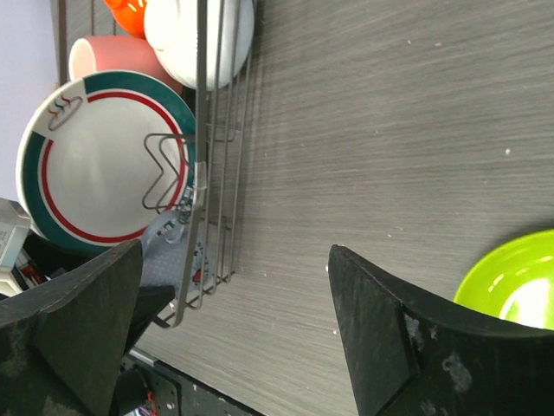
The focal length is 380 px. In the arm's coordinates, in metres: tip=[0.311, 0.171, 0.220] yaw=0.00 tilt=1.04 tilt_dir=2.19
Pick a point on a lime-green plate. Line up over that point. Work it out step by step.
Lime-green plate: pixel (537, 277)
Spot straight below the gripper: (419, 213)
Gap right in the image ≈ 0.078 m
Gap up in the image ≈ -0.035 m
Image right, in the arm's axes = (cos(yaw), sin(yaw)) = (cos(0.00), sin(0.00)) = (1.000, 0.000)
Image up, in the arm's axes = (-sin(yaw), cos(yaw)) = (0.000, 1.000)
Move = gap right × image right + gap up × image up = 0.078 × (1.000, 0.000) + (-0.035) × (0.000, 1.000) = (0.078, -0.035) m
New position = tip + move = (0.311, 0.171) + (0.078, -0.035) = (0.389, 0.136) m
Length of the move = √(0.078² + (-0.035)²) = 0.085 m
Lined up before moving (within 0.02 m)? 0.085 ≥ 0.02, so no
